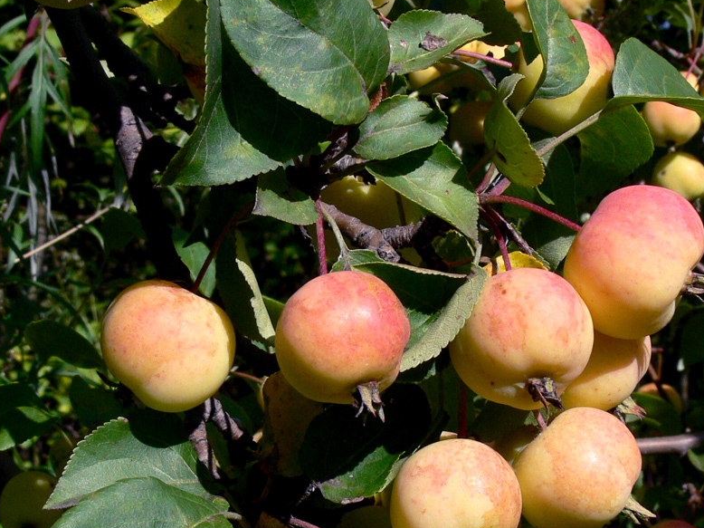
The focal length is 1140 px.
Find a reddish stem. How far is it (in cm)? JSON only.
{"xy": [532, 208], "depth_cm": 33.9}
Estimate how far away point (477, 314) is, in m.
0.307
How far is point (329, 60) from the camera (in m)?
0.294
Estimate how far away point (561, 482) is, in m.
0.308
